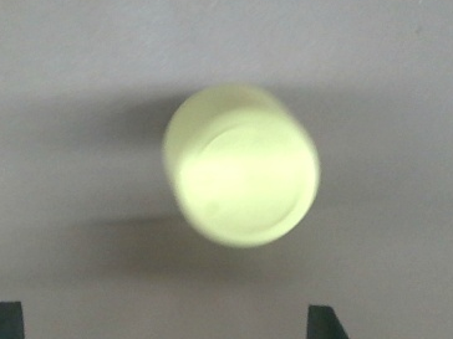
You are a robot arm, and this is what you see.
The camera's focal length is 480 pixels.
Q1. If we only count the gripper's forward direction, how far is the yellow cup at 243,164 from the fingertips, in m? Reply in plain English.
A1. Along the gripper's pointing direction, the yellow cup at 243,164 lies ahead of the fingertips by 0.029 m.

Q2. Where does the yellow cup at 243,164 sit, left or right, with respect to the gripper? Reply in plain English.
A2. To reach the yellow cup at 243,164, the hand has to go right.

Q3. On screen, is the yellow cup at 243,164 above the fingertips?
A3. Yes.

